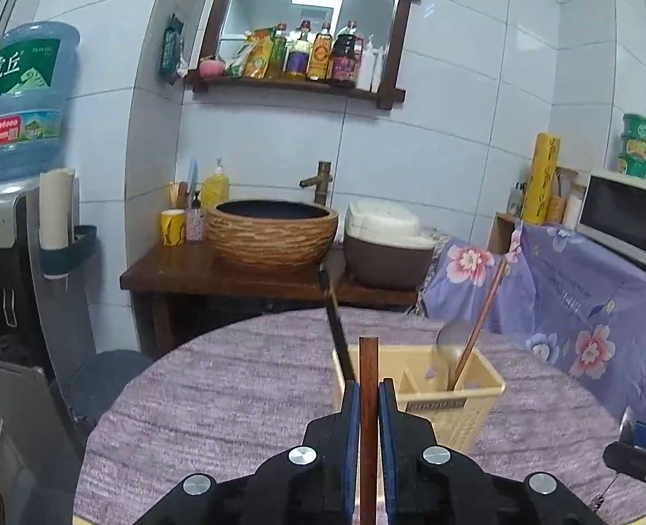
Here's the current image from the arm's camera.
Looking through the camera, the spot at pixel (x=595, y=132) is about 92.4 cm away.
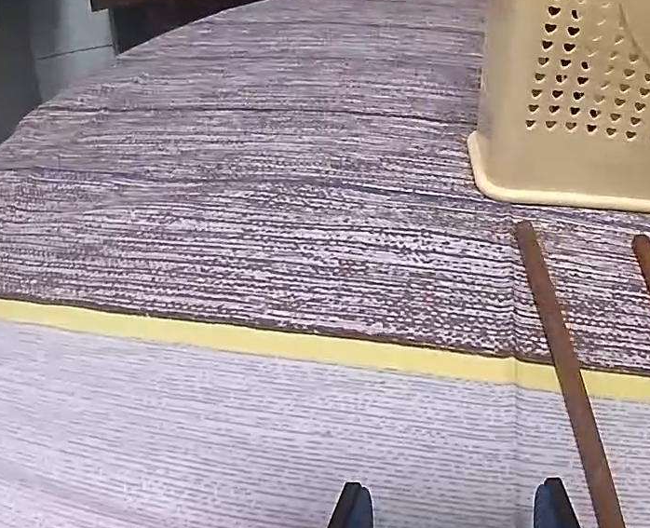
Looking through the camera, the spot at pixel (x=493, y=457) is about 14.7 cm away.
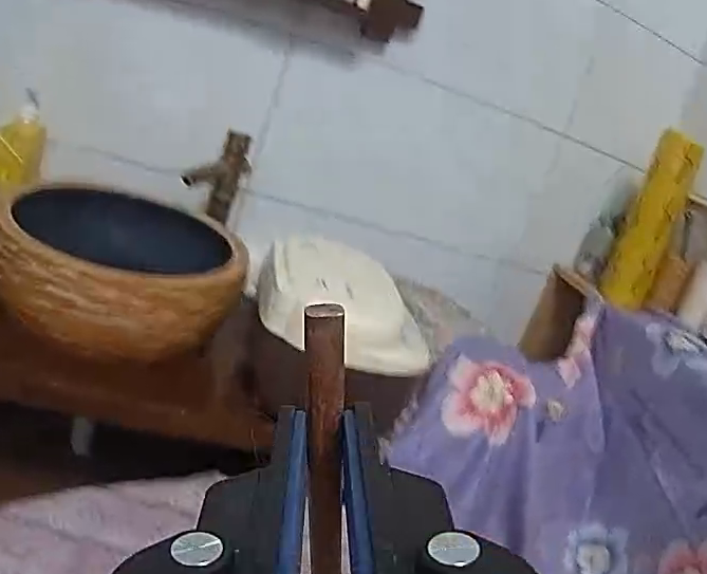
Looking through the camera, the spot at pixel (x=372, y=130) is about 118.4 cm away.
